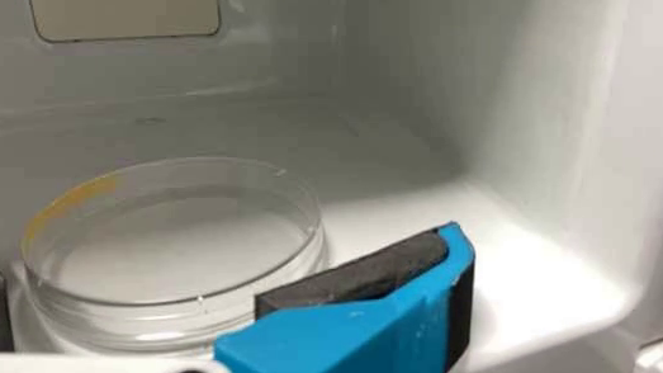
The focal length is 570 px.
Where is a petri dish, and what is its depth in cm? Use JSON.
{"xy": [152, 256], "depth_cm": 20.8}
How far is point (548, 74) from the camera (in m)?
0.209
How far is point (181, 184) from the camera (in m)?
0.244
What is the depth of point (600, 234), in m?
0.195
